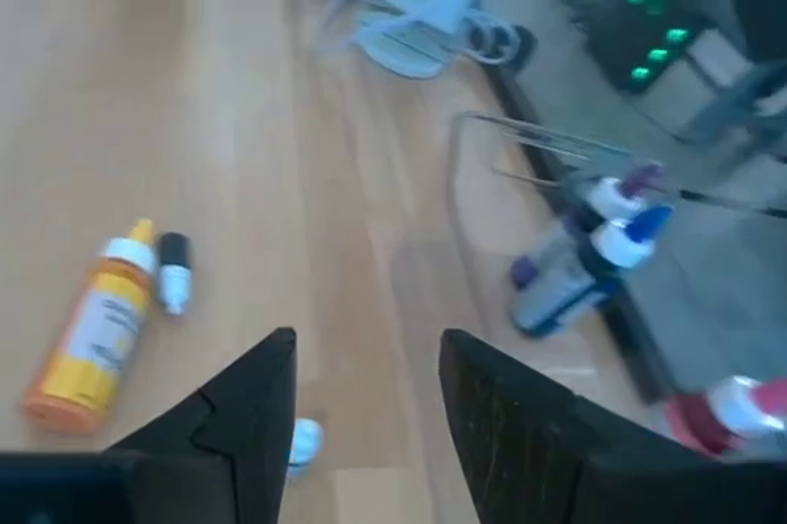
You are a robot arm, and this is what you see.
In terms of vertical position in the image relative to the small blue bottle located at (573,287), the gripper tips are further down.
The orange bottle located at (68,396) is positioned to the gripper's left.
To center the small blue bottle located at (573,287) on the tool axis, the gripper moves 15.2 cm to the right and 6.1 cm down.
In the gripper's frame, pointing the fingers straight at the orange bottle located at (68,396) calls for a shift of 11.3 cm to the left and 6.1 cm down.
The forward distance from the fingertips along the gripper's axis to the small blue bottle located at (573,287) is 21.0 cm.
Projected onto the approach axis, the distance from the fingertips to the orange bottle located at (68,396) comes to 8.3 cm.
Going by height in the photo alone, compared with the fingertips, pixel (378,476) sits lower.
